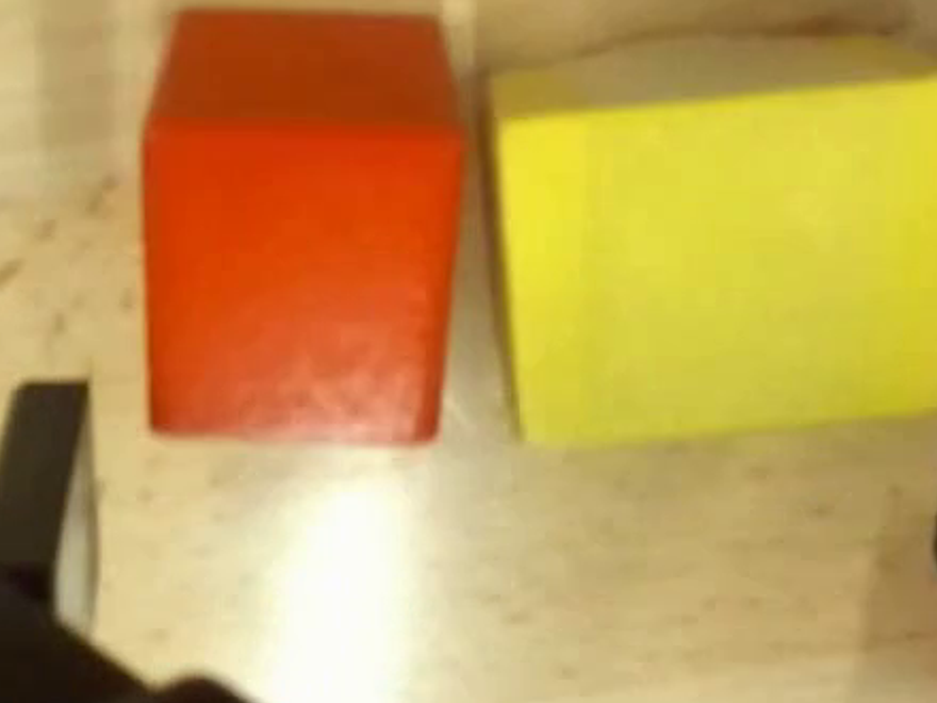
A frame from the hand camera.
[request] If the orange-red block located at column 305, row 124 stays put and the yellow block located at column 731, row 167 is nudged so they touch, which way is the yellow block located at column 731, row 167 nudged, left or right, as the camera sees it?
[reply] left
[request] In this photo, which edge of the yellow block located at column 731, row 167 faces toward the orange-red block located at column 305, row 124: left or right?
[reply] left
